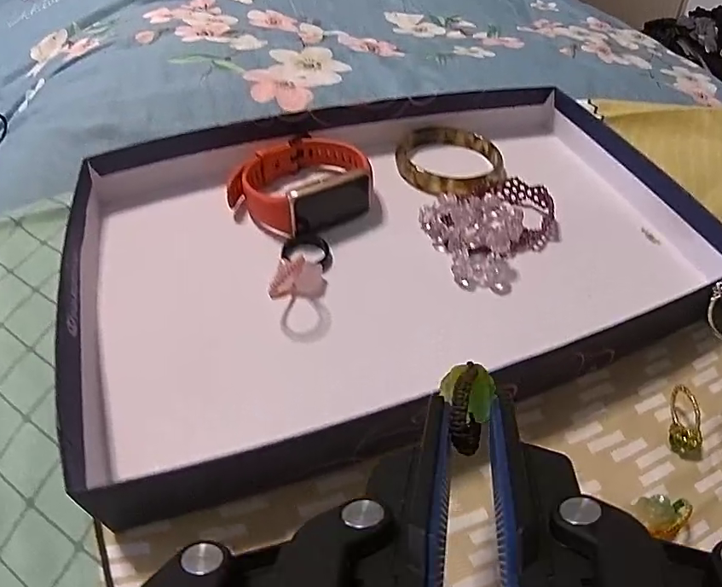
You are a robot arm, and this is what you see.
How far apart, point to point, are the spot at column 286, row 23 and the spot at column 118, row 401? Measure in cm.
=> 68.6
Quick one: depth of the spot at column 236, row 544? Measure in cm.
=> 15.3
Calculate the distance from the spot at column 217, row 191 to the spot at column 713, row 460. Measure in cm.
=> 27.1
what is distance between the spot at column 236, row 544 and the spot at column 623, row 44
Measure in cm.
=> 96.3
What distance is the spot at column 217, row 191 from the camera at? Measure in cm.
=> 27.7
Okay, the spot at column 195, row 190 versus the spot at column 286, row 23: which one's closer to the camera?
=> spot at column 195, row 190
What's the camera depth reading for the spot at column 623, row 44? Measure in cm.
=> 78.2
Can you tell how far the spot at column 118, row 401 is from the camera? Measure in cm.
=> 18.8
